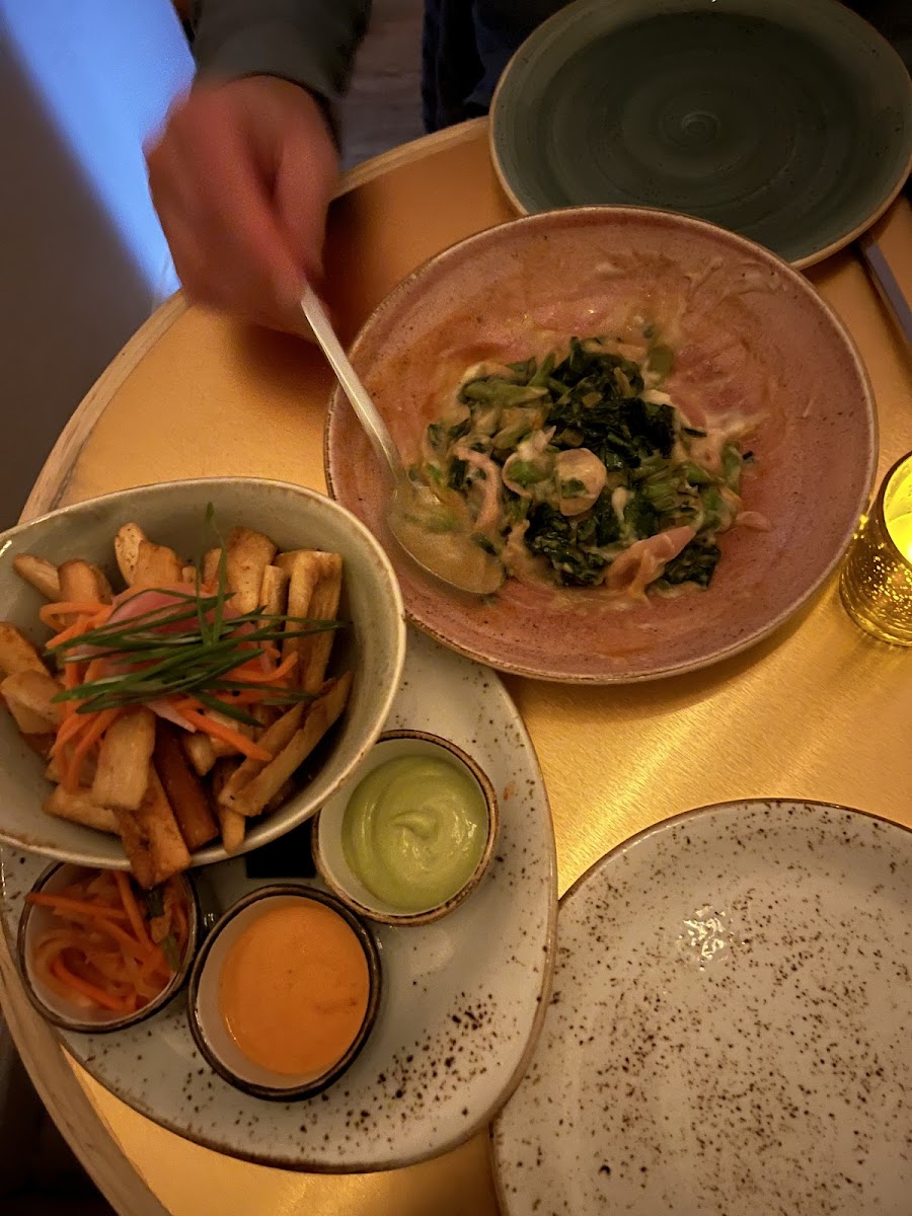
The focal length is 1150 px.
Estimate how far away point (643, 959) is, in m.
0.461
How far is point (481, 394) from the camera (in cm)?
54.7
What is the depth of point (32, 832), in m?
0.403
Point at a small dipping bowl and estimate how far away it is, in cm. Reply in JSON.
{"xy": [214, 996], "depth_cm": 44.8}
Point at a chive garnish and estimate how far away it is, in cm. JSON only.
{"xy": [183, 652], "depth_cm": 40.4}
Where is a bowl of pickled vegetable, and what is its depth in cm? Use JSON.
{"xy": [104, 944], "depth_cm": 46.3}
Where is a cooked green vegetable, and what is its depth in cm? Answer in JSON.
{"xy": [586, 467], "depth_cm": 50.8}
